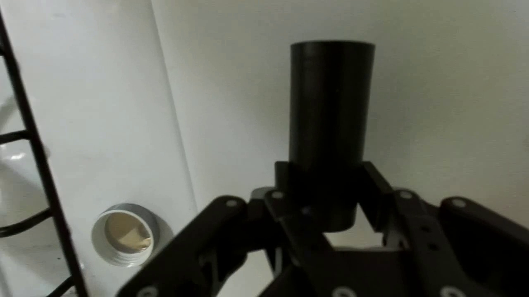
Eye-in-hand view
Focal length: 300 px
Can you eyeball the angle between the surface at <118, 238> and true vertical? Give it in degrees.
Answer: 88 deg
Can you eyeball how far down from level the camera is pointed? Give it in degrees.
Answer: 77 deg
